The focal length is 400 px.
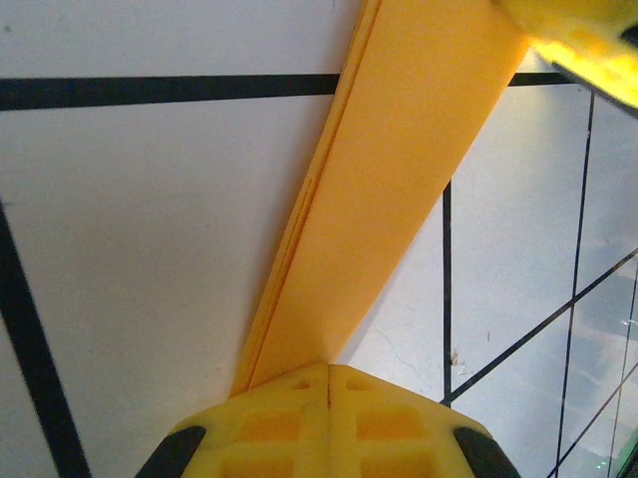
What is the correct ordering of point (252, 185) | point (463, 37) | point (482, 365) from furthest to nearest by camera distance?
point (482, 365) > point (463, 37) > point (252, 185)

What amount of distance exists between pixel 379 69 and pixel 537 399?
17.2 cm

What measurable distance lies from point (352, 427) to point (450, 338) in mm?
71

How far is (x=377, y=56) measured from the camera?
0.275 feet

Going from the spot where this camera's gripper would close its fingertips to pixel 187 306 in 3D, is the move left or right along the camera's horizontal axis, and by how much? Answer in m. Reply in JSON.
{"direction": "left", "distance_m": 0.025}

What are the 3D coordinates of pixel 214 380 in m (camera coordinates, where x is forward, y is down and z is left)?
(0.077, 0.027, 0.020)

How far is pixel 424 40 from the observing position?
90 mm

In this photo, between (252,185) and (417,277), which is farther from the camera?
(417,277)

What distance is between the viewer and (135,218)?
0.063 metres

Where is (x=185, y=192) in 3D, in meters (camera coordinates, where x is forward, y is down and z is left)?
(0.067, -0.008, 0.022)

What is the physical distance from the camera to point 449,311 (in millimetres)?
122

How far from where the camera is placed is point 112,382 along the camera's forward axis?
65 millimetres

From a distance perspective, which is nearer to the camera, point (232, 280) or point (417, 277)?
point (232, 280)

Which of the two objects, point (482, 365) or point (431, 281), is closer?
point (431, 281)

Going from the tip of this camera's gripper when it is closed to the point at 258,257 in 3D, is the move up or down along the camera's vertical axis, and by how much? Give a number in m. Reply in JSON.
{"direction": "up", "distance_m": 0.031}

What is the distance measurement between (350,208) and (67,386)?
0.061 m

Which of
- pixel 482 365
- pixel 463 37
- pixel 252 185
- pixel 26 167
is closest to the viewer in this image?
pixel 26 167

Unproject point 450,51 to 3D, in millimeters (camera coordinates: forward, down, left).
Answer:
(96, -47, -33)

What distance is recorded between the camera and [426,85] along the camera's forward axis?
0.094 m

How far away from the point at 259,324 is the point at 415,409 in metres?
0.034

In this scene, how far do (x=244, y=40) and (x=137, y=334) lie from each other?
0.176ft

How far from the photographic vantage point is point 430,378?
0.403 feet

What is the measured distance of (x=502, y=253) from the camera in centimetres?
13.7

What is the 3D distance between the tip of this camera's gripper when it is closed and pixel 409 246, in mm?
42

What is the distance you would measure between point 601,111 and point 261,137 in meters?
0.167

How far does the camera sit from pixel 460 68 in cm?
10.0

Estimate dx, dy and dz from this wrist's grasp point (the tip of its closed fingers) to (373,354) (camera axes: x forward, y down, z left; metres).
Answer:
(0.010, -0.004, -0.013)
